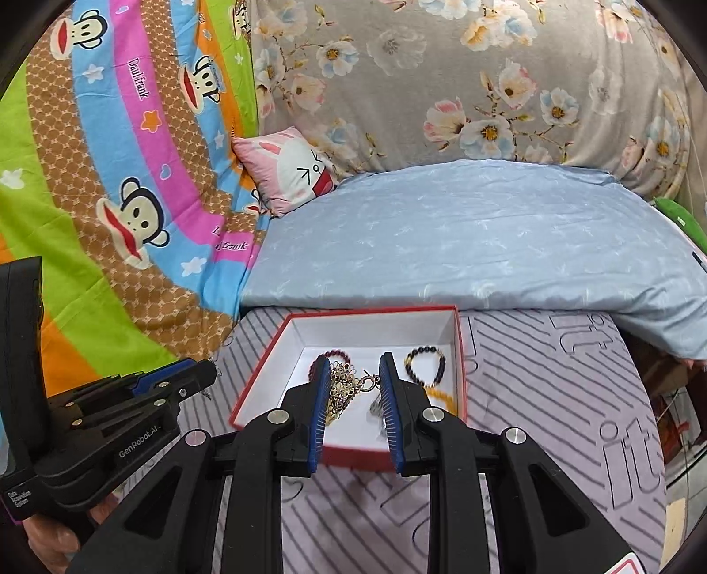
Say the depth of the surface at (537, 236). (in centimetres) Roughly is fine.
46

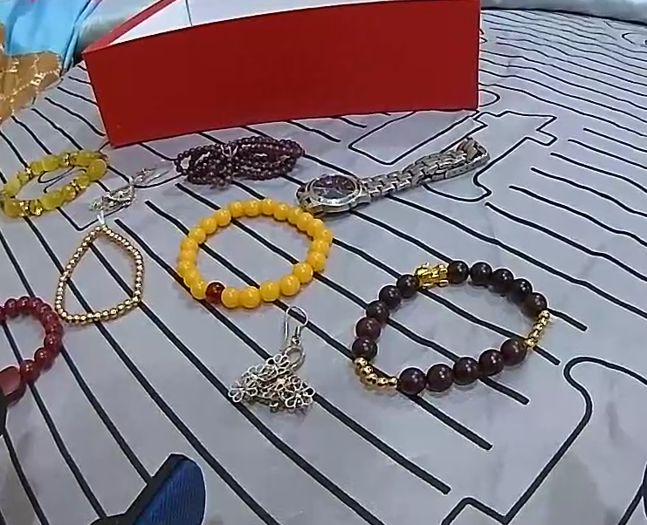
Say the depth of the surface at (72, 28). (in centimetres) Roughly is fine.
54

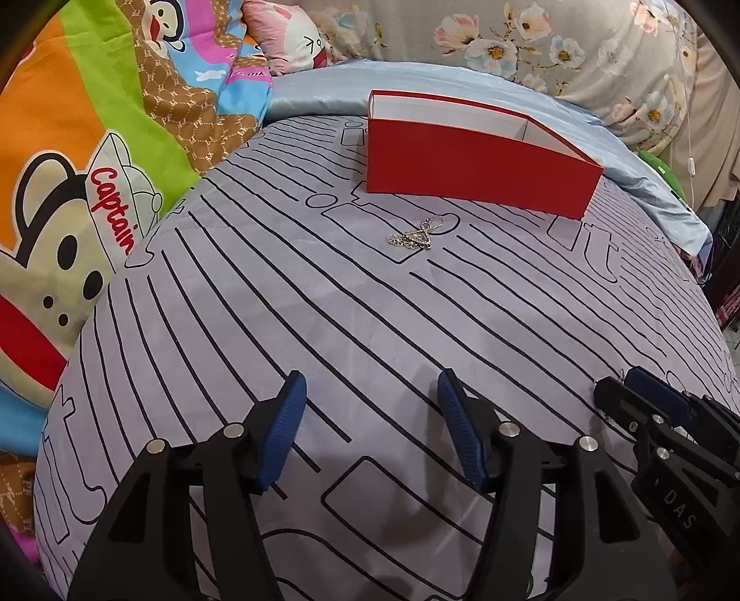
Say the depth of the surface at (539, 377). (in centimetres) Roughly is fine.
13

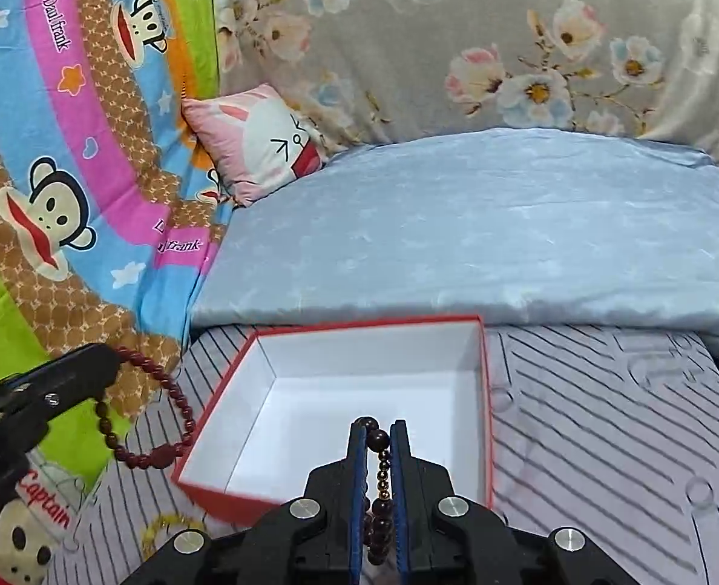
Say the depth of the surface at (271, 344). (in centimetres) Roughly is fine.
38

